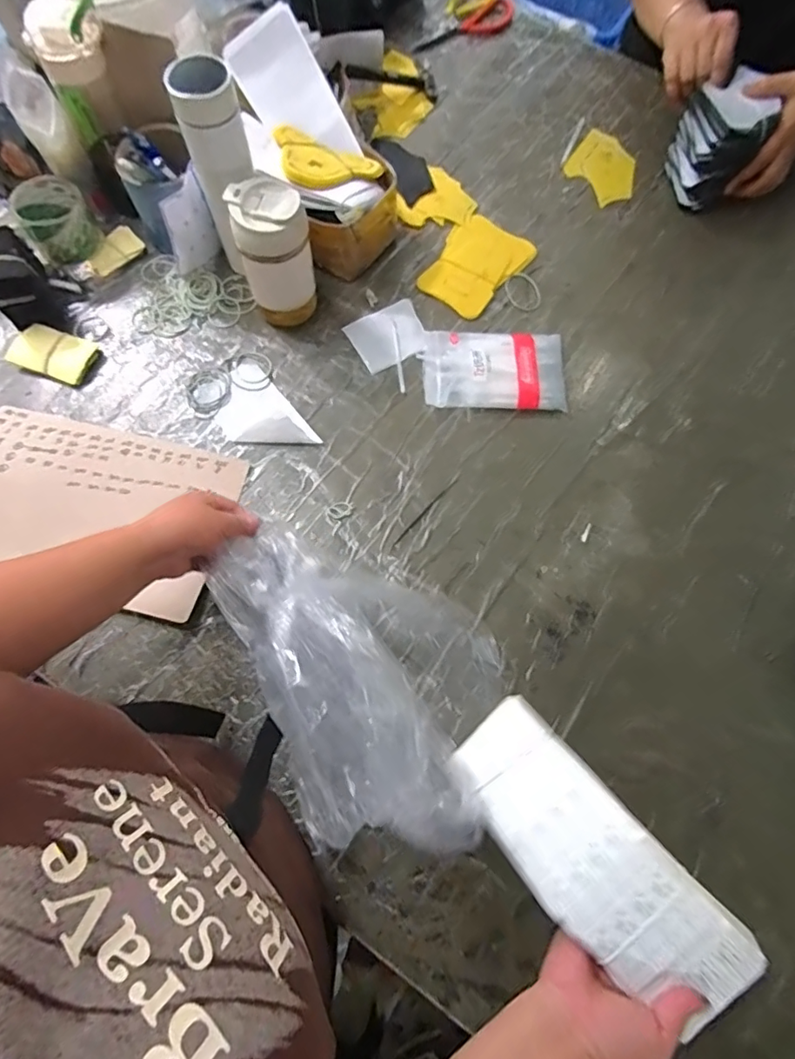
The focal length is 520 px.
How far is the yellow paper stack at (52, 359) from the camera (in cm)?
65.7
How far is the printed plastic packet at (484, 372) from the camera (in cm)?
66.9
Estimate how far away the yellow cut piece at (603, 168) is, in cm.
79.1
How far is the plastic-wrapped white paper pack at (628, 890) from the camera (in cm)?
42.8
